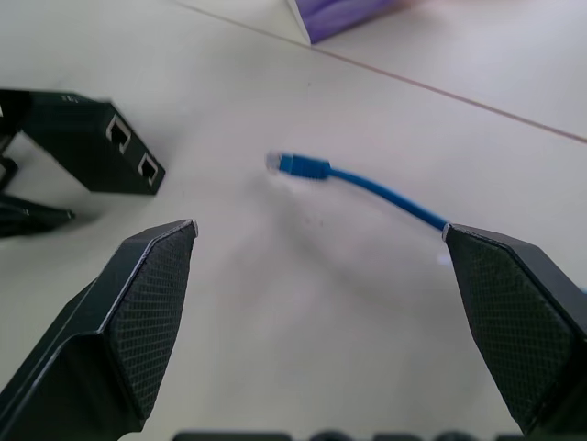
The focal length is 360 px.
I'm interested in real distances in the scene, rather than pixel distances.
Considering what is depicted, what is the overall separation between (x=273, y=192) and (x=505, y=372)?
134 millimetres

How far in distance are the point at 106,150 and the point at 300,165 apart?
0.10 m

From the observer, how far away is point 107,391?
0.202 feet

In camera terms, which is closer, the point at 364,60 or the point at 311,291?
the point at 311,291

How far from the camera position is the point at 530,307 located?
6.5 centimetres

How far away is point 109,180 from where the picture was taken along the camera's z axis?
0.670 ft

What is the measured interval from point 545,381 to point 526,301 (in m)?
0.01

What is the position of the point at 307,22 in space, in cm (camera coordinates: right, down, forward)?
(1.3, -13.8, 25.0)

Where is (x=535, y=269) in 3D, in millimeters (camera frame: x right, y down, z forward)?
(47, 9, 68)

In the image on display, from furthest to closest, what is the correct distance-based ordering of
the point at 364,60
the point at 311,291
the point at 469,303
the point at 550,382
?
the point at 364,60 > the point at 311,291 > the point at 469,303 > the point at 550,382

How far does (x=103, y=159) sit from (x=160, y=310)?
14.3cm

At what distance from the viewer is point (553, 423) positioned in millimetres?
62

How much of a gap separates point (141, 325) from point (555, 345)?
7.3cm

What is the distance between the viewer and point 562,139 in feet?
0.57

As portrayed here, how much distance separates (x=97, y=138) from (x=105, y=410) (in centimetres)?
14.7

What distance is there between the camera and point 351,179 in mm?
175

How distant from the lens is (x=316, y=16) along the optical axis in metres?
0.25

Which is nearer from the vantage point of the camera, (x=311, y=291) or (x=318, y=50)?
(x=311, y=291)

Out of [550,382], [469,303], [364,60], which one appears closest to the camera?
[550,382]

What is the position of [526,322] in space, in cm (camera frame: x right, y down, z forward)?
(4.4, 1.9, 6.7)

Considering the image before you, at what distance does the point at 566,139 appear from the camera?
0.17 m

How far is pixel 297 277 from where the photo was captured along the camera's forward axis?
0.16 meters

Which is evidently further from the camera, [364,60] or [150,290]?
[364,60]
